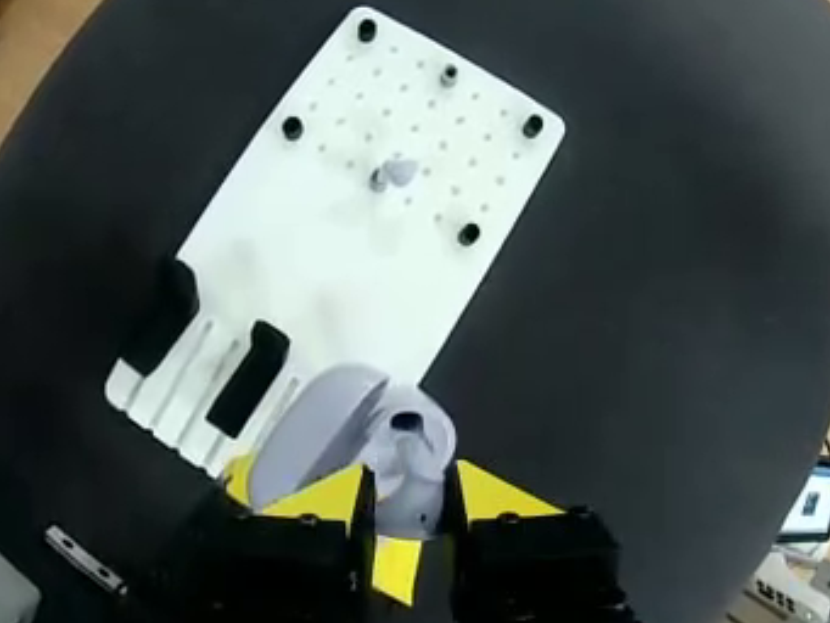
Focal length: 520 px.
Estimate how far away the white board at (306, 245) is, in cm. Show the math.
Actual span ≈ 15.8 cm
Edge pixels: (220, 190), (448, 335)
Span in the image = √((448 - 220)² + (335 - 190)²) = 270 px
Distance = focal length × actual span / span in the image = 520 × 15.8 / 270 = 30.4 cm
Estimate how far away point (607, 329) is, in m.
0.307
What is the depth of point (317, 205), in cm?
28.9
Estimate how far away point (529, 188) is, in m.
0.302
